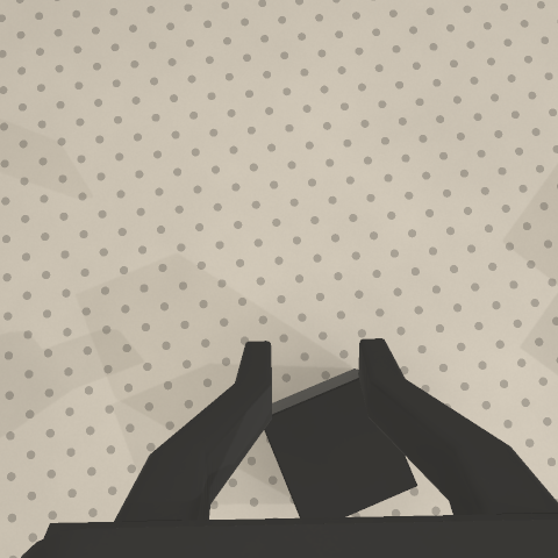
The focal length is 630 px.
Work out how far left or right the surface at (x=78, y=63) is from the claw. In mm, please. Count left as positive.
83

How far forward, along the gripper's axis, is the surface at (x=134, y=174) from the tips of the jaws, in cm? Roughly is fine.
8

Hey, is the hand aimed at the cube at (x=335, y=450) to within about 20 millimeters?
no

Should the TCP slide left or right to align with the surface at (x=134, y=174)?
left

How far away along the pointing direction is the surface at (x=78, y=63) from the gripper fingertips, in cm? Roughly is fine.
10

